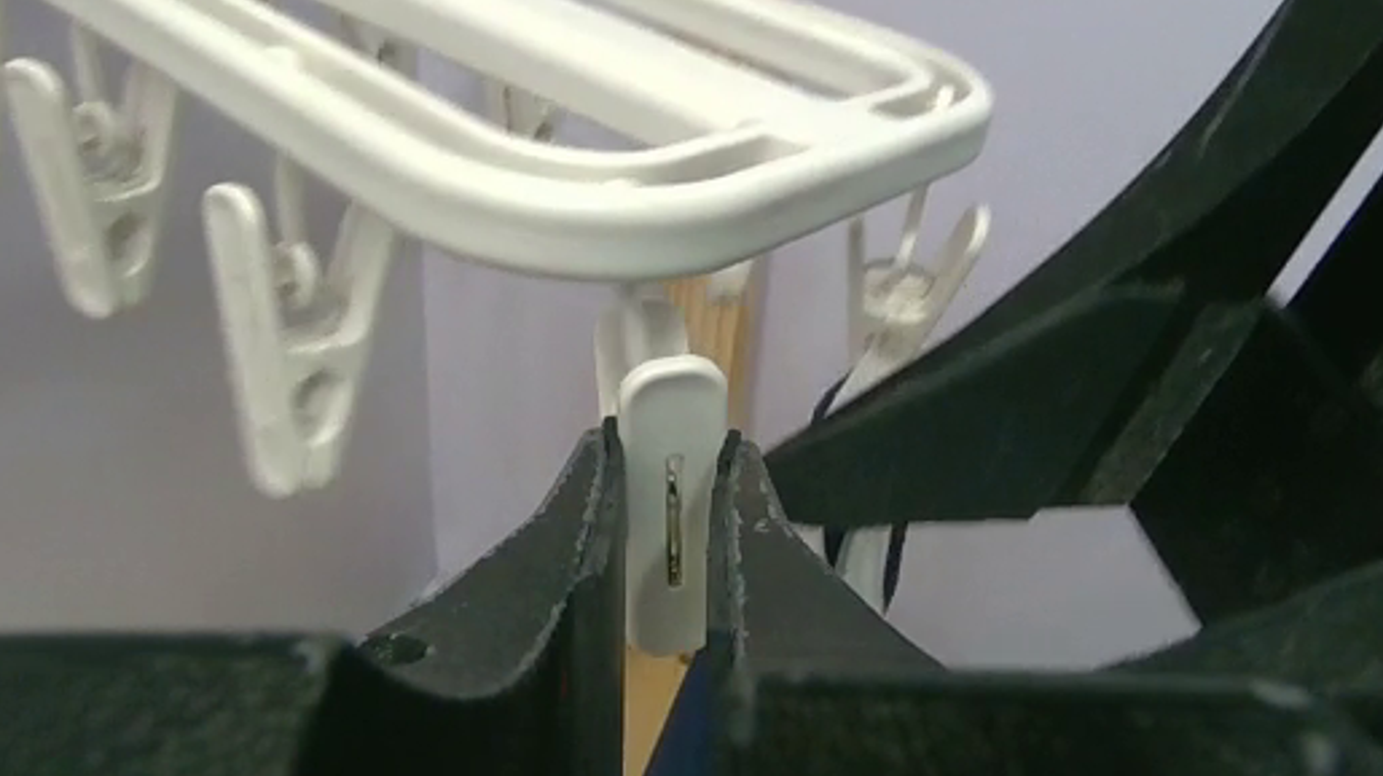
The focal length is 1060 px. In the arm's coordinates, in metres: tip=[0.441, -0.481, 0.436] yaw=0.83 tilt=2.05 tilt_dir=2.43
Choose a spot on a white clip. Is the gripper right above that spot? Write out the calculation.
White clip: pixel (670, 404)
Where the gripper would land: (682, 459)
Offset right in the picture ≈ -0.002 m
Offset up in the picture ≈ -0.013 m, after correcting for the viewing angle (in raw pixels, the point is above the landing spot)
Picture right, in the arm's axes = (cos(yaw), sin(yaw)) = (cos(0.83), sin(0.83)) = (0.675, 0.738)
Picture up, in the arm's axes = (-sin(yaw), cos(yaw)) = (-0.738, 0.675)
Move = offset right * picture right + offset up * picture up = -0.002 * (0.675, 0.738) + (-0.013) * (-0.738, 0.675) = (0.008, -0.010) m
Target = tip + move = (0.441, -0.481) + (0.008, -0.010) = (0.449, -0.491) m
Length of the move = sqrt(0.008^2 + (-0.010)^2) = 0.013 m
Lined up (within 0.02 m)? 0.013 < 0.02, so yes
